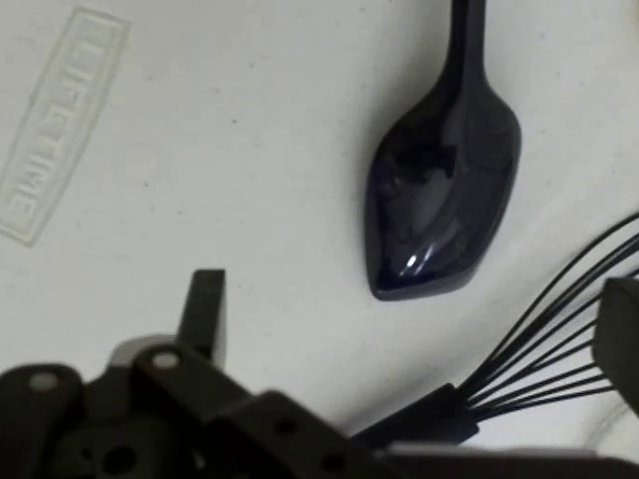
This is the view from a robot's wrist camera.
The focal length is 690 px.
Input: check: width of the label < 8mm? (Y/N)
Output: N
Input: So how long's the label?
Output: I make the label about 75mm.
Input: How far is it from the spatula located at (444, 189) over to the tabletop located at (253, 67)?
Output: About 73mm apart.
